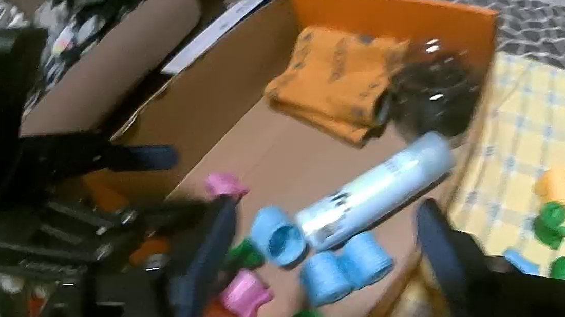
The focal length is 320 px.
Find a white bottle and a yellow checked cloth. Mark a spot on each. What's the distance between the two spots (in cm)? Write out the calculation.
White bottle: at (344, 214), depth ≈ 20.5 cm
Yellow checked cloth: at (552, 116), depth ≈ 24.8 cm
Gap across the image ≈ 21.5 cm
Depth gap = 24.8 - 20.5 = 4.3 cm
Total distance = √(gap across the image² + depth gap²) = √(21.5² + 4.3²) = 21.9 cm
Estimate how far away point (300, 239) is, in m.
0.211
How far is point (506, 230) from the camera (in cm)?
19.7
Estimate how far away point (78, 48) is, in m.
0.659
